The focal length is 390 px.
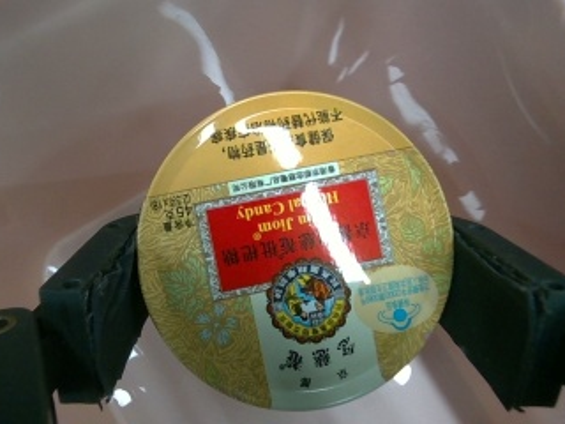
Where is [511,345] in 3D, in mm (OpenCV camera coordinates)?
(41, 24, 71)

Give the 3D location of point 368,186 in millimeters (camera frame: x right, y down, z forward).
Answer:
(18, -5, 82)

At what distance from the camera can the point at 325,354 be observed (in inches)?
3.12

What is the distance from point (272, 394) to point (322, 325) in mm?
17

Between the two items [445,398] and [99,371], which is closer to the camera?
[99,371]

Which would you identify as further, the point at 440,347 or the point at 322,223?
the point at 440,347

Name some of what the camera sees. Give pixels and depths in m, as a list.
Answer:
- round gold tin [293,246]: 0.079 m

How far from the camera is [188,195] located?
0.077 meters

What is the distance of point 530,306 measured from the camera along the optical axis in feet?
0.218

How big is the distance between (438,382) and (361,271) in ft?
0.440

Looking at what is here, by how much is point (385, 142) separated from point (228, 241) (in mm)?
39

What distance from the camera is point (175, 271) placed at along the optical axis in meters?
0.077

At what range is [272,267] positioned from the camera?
7.9cm

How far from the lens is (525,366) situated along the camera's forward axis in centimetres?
6.9

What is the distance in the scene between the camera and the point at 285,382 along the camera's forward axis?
78 millimetres

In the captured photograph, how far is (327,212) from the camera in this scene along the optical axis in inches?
3.16

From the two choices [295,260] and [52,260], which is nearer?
[295,260]

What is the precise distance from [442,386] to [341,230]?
0.142 meters
